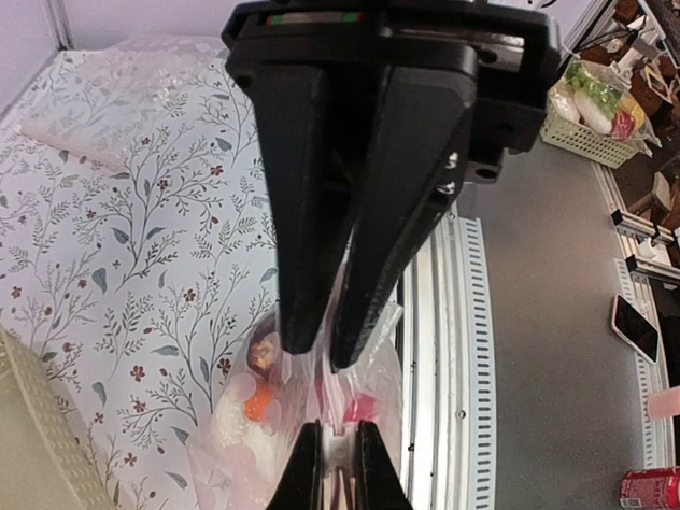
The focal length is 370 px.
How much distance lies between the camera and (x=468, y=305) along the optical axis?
0.458 metres

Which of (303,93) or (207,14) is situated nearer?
(303,93)

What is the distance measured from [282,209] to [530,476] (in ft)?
1.559

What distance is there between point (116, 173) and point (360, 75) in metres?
0.472

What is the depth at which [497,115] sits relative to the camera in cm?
10.6

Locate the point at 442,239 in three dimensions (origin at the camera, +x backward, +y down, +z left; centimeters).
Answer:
(-49.7, -2.2, -14.3)

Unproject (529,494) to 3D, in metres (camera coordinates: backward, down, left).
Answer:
(-0.353, 0.303, -0.240)

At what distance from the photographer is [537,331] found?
0.463 meters

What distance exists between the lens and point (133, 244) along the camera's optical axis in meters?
0.396

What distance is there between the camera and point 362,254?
0.088 meters

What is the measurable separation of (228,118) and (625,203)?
2.836 ft

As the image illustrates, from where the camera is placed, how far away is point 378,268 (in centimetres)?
8.8

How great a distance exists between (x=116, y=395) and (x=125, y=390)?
12 mm

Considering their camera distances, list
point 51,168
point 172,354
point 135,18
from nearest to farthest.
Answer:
1. point 172,354
2. point 51,168
3. point 135,18

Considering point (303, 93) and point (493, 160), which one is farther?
point (493, 160)

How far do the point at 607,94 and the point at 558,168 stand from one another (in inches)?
7.95

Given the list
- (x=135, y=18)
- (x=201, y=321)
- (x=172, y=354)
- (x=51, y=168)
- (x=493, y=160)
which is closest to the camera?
(x=493, y=160)

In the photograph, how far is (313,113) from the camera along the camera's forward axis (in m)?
0.086

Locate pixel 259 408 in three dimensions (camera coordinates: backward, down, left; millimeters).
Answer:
(-254, 115, 60)

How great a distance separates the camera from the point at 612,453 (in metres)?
0.396

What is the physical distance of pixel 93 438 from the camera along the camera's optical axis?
0.289 meters

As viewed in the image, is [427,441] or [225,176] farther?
[225,176]

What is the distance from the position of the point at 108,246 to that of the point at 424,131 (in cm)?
43.3
